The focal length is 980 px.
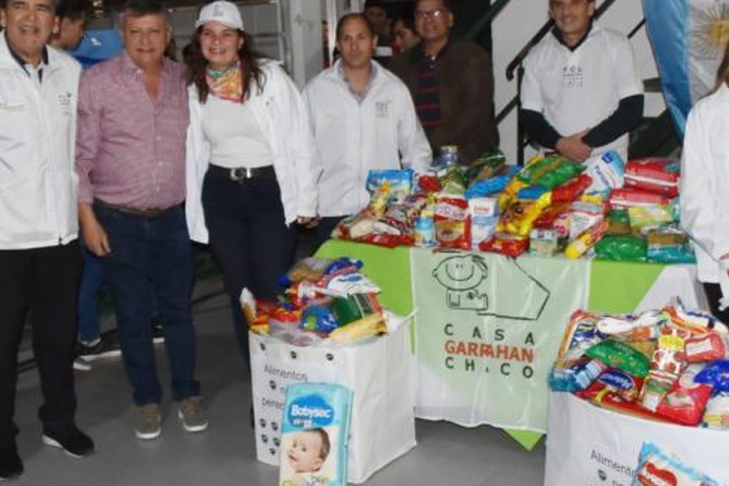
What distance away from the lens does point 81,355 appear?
4842mm

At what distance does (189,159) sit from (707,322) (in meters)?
1.91

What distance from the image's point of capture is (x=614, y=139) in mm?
4127

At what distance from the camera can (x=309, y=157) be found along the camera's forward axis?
11.9 feet

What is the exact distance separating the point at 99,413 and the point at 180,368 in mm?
471

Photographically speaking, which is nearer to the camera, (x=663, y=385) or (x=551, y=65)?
(x=663, y=385)

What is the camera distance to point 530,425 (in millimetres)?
3401

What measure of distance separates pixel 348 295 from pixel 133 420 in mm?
1229

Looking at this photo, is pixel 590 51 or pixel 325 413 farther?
pixel 590 51

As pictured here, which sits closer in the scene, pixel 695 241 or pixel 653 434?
pixel 653 434

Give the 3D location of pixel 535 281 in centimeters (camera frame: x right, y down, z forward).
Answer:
(57, 13, 329)

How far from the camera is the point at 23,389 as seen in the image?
445 cm

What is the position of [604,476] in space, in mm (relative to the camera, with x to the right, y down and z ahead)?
(654, 637, 2672)

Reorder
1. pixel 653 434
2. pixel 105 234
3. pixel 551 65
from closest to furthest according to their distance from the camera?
pixel 653 434 → pixel 105 234 → pixel 551 65

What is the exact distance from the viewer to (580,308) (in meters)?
3.17

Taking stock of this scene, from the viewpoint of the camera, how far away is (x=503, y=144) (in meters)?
7.54

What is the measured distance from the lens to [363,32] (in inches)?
152

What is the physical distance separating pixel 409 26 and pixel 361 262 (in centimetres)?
254

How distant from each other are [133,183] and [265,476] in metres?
1.15

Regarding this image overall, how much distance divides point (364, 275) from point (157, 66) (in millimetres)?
1070

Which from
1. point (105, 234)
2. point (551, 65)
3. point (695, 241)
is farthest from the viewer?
point (551, 65)

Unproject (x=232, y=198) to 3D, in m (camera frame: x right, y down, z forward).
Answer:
(-0.48, -0.16, 3.57)

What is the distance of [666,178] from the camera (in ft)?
10.9
